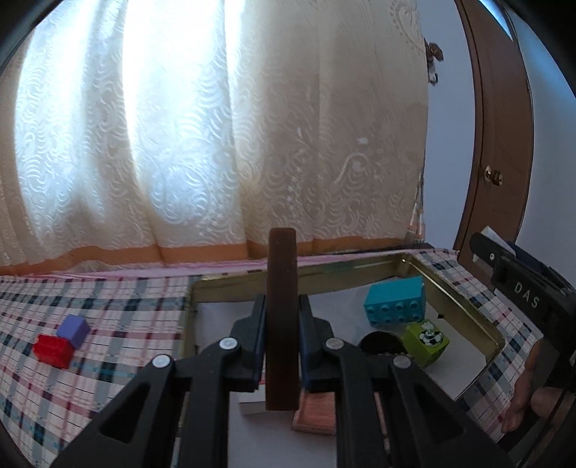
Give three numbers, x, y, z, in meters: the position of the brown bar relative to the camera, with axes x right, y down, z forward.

(0.000, 0.029, 0.093)

